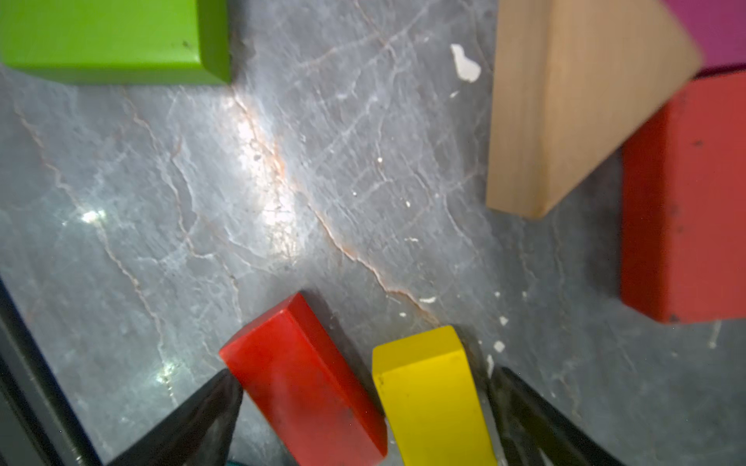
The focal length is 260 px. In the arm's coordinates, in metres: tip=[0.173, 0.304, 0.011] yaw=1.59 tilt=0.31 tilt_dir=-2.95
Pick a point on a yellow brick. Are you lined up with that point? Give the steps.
Yellow brick: pixel (431, 395)
Going straight down, the gripper lands at: (367, 380)
Error right in the picture: about 0.021 m
Error up in the picture: about 0.005 m (measured in the arm's xy plane; from this camera angle, the point appears below the landing spot)
Picture right, in the arm's axes = (cos(yaw), sin(yaw)) = (cos(1.59), sin(1.59)) = (-0.019, 1.000)
Picture up, in the arm's axes = (-sin(yaw), cos(yaw)) = (-1.000, -0.019)
Move = error right * picture right + error up * picture up = 0.021 * (-0.019, 1.000) + 0.005 * (-1.000, -0.019) = (-0.005, 0.021) m
Target = tip + move = (0.173, 0.304) + (-0.005, 0.021) = (0.168, 0.325) m
Distance to move = sqrt((-0.005)^2 + 0.021^2) = 0.022 m
Lined up (within 0.02 m)? 0.022 >= 0.02, so no
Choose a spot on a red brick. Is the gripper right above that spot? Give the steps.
Red brick: pixel (303, 379)
Going straight down, the gripper lands at: (367, 380)
Error right in the picture: about -0.020 m
Error up in the picture: about 0.008 m
Picture right, in the arm's axes = (cos(yaw), sin(yaw)) = (cos(1.59), sin(1.59)) = (-0.019, 1.000)
Picture up, in the arm's axes = (-sin(yaw), cos(yaw)) = (-1.000, -0.019)
Move = error right * picture right + error up * picture up = -0.020 * (-0.019, 1.000) + 0.008 * (-1.000, -0.019) = (-0.008, -0.020) m
Target = tip + move = (0.173, 0.304) + (-0.008, -0.020) = (0.165, 0.284) m
Distance to move = sqrt((-0.008)^2 + (-0.020)^2) = 0.022 m
Lined up (within 0.02 m)? 0.022 >= 0.02, so no
